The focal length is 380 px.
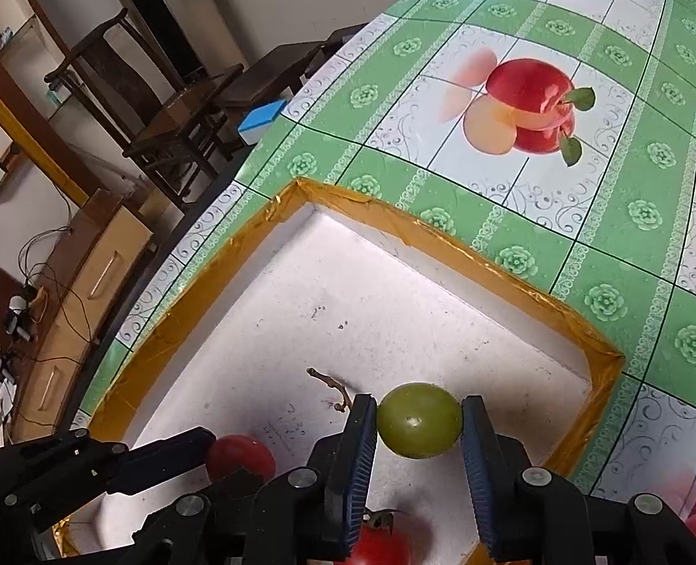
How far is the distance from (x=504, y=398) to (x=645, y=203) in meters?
0.146

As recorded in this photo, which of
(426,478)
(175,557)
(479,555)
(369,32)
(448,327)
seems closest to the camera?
(175,557)

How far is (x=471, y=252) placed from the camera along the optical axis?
0.450 feet

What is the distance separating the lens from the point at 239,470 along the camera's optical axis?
136mm

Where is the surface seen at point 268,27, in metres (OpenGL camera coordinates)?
(-0.427, 1.192, -1.465)

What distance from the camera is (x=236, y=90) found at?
1141 millimetres

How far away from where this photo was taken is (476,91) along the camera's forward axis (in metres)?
0.215

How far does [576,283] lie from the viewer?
0.163 metres

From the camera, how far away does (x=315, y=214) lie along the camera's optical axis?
22.8 cm

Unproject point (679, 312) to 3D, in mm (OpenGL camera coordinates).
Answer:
(160, -12, -133)

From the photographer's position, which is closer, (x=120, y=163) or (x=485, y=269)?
(x=485, y=269)

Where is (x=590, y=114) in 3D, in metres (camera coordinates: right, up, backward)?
(0.149, 0.113, -0.189)

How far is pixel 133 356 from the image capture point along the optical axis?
0.602 feet

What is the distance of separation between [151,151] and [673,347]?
1.554 meters

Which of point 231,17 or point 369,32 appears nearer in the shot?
point 369,32

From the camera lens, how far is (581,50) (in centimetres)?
19.7

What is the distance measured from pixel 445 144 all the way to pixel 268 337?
0.496 ft

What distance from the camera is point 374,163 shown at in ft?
0.739

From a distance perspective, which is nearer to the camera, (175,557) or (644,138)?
(175,557)

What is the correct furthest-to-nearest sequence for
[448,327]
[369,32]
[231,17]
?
[231,17], [369,32], [448,327]

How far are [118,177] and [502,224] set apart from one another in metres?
2.037

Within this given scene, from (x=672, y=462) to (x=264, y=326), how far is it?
21.5 centimetres

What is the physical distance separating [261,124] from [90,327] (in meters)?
1.555
